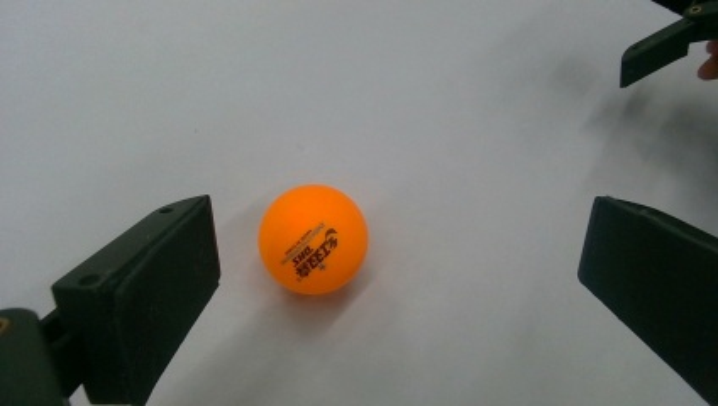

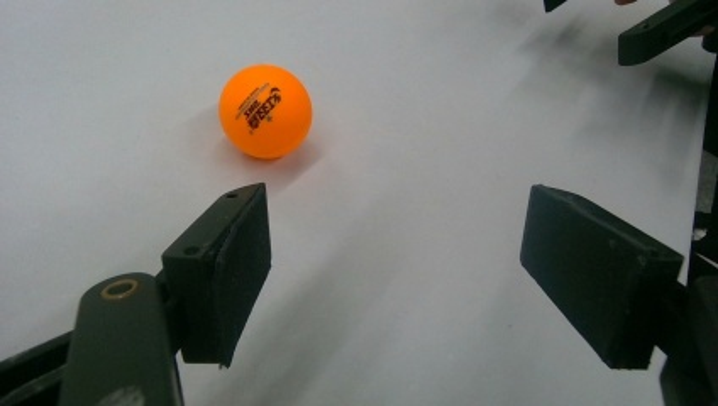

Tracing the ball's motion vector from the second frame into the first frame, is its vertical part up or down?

down

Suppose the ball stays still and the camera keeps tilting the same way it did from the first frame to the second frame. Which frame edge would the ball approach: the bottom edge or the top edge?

the top edge

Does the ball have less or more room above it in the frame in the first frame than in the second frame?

more

